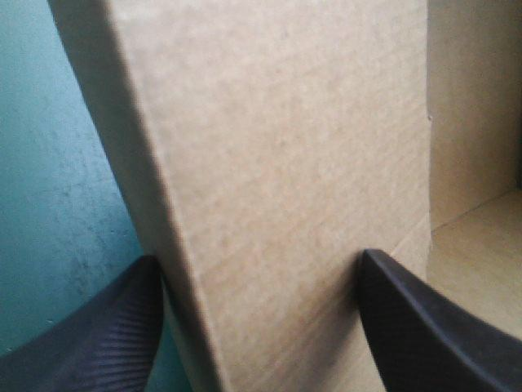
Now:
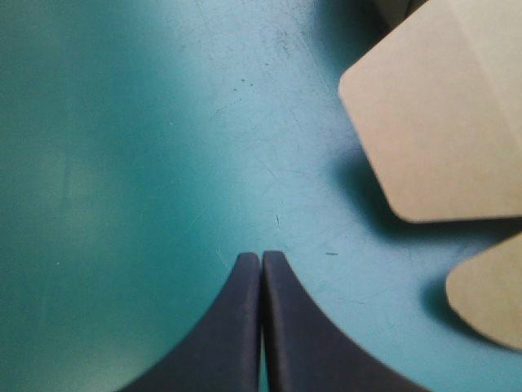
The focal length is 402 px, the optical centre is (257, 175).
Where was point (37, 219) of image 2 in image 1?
out of view
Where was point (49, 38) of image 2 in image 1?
out of view
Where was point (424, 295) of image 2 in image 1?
out of view
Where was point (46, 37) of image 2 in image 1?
out of view
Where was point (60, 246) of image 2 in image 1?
out of view
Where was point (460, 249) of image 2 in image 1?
out of view
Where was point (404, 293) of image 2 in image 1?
out of view
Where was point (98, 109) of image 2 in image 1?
out of view
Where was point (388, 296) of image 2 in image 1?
out of view
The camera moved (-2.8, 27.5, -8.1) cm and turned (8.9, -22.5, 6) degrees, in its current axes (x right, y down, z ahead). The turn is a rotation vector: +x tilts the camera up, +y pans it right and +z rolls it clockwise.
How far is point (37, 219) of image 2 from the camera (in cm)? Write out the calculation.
Same point in image 1: out of view, so can't triangulate
Depth by eye ≈ 35.9 cm
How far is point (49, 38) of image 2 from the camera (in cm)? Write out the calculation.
Same point in image 1: out of view, so can't triangulate
Depth by eye ≈ 45.0 cm
